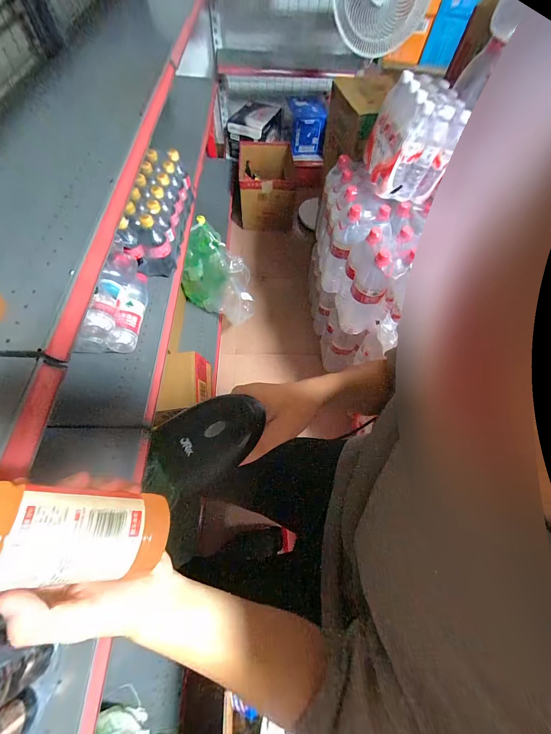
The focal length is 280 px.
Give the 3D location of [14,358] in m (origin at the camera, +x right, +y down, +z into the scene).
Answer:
(-0.295, -0.010, 0.316)

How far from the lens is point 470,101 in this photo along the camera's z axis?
75.7cm

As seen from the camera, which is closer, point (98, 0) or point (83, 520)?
point (83, 520)

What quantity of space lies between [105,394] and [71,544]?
0.503 m

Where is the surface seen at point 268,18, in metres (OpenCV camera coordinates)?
(-0.041, -2.171, 1.733)

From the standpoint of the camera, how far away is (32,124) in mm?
928

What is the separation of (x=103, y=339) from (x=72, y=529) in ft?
1.757

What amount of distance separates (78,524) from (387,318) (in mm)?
835

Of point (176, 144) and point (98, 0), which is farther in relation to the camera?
point (176, 144)

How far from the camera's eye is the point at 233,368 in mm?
1336

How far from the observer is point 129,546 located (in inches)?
8.44

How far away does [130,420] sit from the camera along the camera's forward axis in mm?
629

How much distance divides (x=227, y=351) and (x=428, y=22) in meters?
2.043

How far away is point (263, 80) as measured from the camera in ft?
5.683

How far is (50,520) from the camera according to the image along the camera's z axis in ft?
0.611

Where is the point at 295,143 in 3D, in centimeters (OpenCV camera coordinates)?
(14.1, -156.0, 193.8)

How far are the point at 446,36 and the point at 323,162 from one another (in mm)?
849

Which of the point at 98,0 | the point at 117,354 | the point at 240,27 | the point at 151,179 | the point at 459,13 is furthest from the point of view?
the point at 240,27

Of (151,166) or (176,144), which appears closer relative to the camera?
(151,166)

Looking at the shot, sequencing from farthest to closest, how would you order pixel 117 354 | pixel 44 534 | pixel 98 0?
pixel 98 0, pixel 117 354, pixel 44 534

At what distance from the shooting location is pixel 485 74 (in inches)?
29.16

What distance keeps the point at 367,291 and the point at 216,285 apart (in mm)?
643

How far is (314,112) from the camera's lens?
180.3cm
